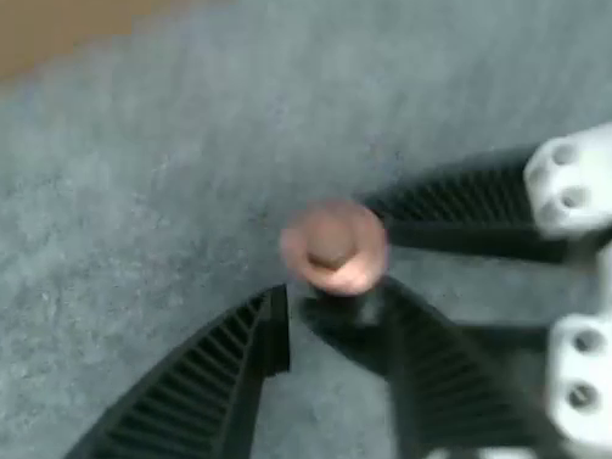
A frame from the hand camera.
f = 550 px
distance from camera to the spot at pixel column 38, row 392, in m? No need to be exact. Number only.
0.23
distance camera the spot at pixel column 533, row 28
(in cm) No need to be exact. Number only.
39
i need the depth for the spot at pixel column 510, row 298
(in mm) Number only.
290
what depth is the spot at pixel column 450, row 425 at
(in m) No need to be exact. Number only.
0.08
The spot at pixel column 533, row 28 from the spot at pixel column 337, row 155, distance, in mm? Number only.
194
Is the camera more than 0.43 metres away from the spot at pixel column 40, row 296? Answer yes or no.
No.
